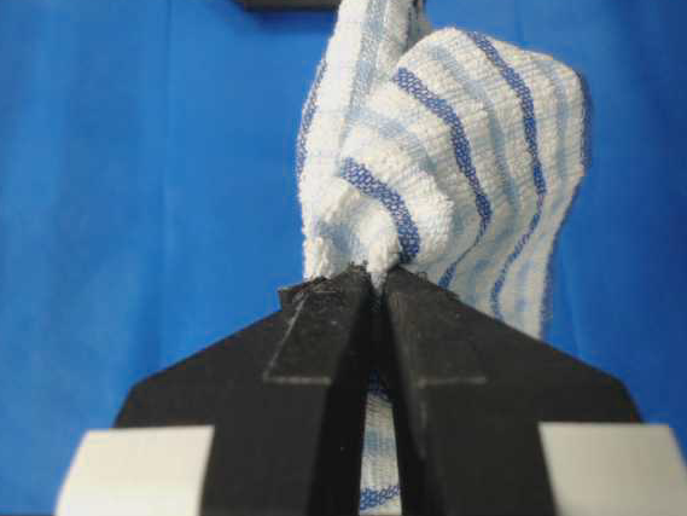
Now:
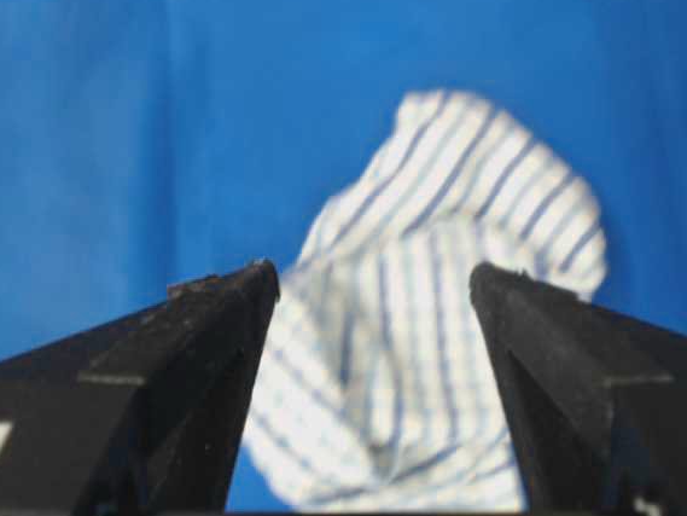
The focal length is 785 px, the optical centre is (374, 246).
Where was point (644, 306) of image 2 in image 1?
hidden
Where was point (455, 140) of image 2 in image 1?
hidden
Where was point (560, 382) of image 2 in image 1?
on the gripper
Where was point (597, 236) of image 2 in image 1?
hidden
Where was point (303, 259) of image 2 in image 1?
hidden
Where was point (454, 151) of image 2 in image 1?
hidden
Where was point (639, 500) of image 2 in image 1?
on the gripper
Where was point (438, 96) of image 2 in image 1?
hidden
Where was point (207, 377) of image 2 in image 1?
on the gripper
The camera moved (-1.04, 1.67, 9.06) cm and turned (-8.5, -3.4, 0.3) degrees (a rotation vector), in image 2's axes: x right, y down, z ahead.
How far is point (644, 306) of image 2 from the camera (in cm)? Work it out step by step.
In image 1: hidden, so can't triangulate
Estimated depth ≈ 41.1 cm
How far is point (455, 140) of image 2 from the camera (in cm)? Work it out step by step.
In image 1: hidden, so can't triangulate
Estimated depth ≈ 41.8 cm
